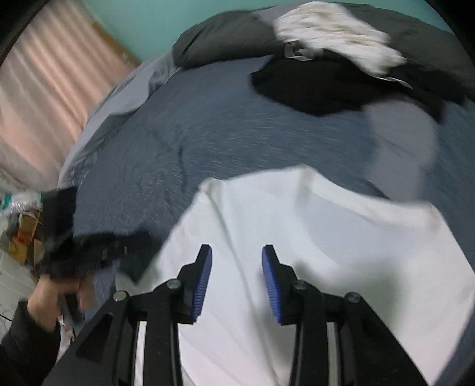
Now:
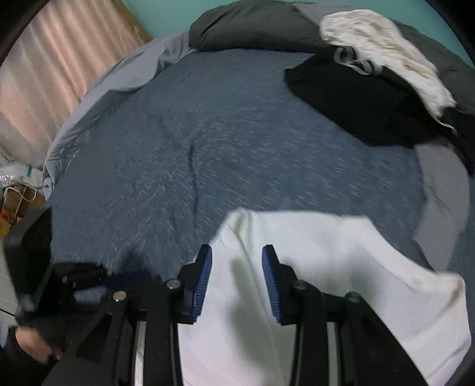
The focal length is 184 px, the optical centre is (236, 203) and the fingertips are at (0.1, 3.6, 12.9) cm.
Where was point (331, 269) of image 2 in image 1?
[283, 212]
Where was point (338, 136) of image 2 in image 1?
[290, 115]
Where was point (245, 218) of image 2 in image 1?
[215, 184]
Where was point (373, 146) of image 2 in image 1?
[321, 116]
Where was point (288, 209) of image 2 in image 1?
[246, 173]
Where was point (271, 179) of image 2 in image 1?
[236, 157]
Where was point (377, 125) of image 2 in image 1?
[318, 98]
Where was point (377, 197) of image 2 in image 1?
[322, 152]
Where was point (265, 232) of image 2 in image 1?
[231, 193]
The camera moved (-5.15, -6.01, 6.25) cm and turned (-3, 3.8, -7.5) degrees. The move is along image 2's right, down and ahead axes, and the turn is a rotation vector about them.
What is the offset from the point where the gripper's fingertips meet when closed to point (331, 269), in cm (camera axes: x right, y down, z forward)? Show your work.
Same point in image 1: (283, 212)
Lens distortion: too large to triangulate
Depth by eye: about 14.6 cm
Right of the camera: about 8.8 cm
Down from the camera: about 6.1 cm
Offset = (right, down, depth) - fingertips = (8.8, 6.1, 14.6) - (0.1, 3.6, 12.9) = (8.7, 2.5, 1.7) cm
Between the fingers? no
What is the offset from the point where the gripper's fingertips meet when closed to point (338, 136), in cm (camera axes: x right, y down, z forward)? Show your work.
Same point in image 1: (290, 115)
Lens distortion: too large to triangulate
Depth by eye: about 22.4 cm
Right of the camera: about 14.9 cm
Down from the camera: about -9.9 cm
Offset = (right, down, depth) - fingertips = (14.9, -9.9, 22.4) - (0.1, 3.6, 12.9) = (14.8, -13.5, 9.5) cm
Between the fingers? no
